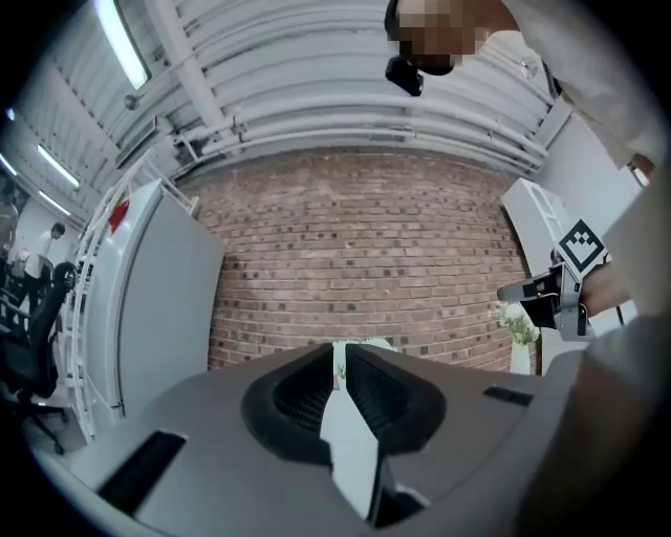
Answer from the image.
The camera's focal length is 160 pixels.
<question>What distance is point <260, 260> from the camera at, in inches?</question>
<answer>35.2 inches</answer>
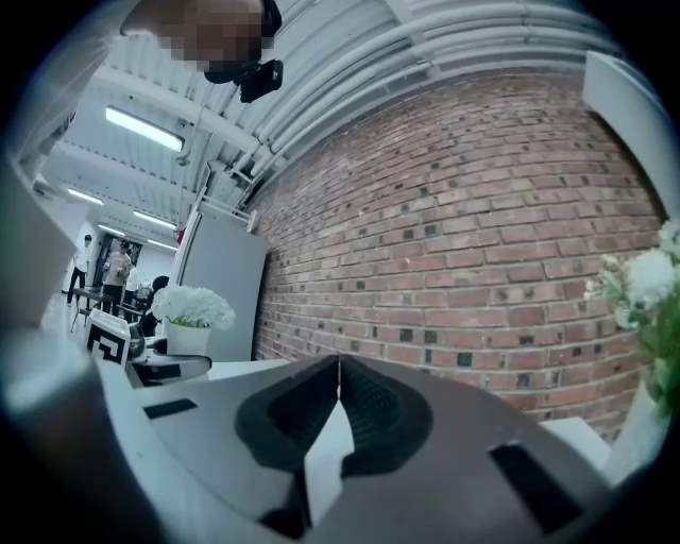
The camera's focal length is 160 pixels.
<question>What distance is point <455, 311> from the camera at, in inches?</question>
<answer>15.8 inches</answer>
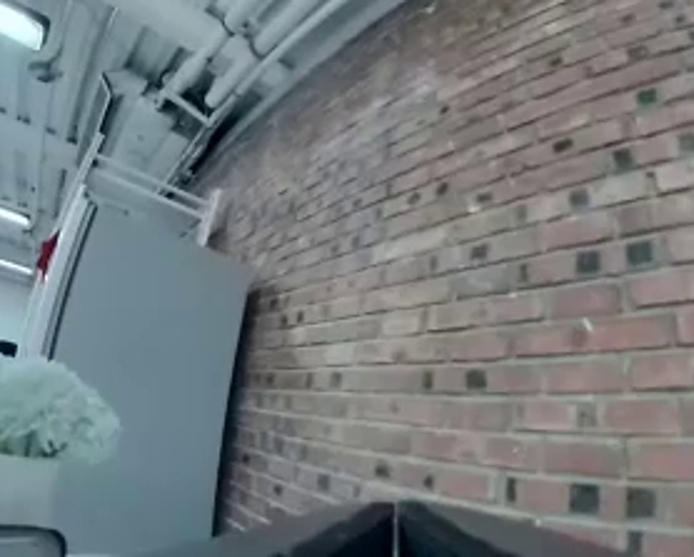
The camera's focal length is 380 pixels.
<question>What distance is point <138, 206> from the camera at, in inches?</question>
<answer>66.3 inches</answer>
